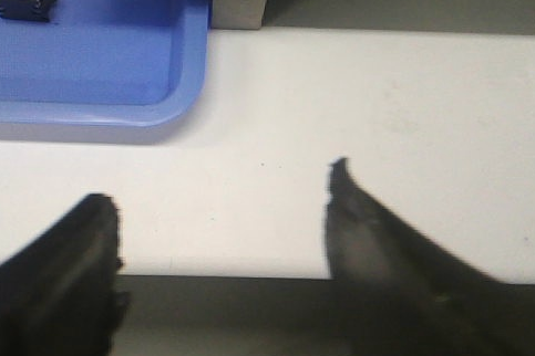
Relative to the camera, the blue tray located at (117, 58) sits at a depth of 35.1 centimetres.
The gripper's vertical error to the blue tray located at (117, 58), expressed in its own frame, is 2.5 centimetres down.
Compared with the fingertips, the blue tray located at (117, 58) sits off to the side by 6.4 centimetres to the left.
